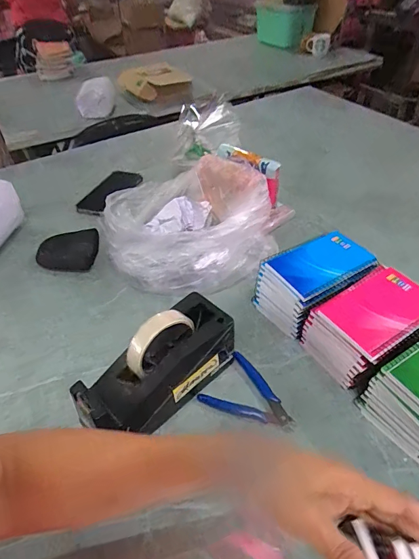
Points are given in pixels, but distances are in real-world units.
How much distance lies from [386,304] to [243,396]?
21.3 centimetres

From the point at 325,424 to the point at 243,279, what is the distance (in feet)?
0.88

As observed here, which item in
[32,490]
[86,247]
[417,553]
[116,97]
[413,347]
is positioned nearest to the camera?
[417,553]

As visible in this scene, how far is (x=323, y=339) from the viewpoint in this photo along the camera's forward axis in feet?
1.58

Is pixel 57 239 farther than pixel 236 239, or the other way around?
pixel 57 239

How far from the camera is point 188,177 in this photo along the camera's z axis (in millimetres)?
765

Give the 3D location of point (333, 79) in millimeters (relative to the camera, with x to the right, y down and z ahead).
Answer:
(734, -1182, 2262)

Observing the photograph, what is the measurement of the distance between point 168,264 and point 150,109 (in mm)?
1506

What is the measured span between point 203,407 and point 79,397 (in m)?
0.15

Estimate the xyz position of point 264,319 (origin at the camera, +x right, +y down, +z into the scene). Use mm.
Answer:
(85, 61, 588)

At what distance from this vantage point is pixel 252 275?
0.65m

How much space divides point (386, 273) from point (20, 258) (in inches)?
26.14

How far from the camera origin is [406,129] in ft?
3.24

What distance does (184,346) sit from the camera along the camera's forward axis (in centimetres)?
45.2

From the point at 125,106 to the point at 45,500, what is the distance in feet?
6.36

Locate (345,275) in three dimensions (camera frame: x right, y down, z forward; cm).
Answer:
(18.3, -0.5, 51.6)

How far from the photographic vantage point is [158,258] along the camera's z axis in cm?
60.3

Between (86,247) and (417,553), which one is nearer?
(417,553)

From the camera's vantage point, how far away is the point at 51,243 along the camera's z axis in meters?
0.76

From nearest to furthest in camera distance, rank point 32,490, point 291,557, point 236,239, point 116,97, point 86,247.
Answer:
point 32,490 → point 291,557 → point 236,239 → point 86,247 → point 116,97

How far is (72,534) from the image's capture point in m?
0.39

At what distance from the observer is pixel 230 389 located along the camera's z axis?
1.677 ft

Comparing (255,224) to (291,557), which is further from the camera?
(255,224)
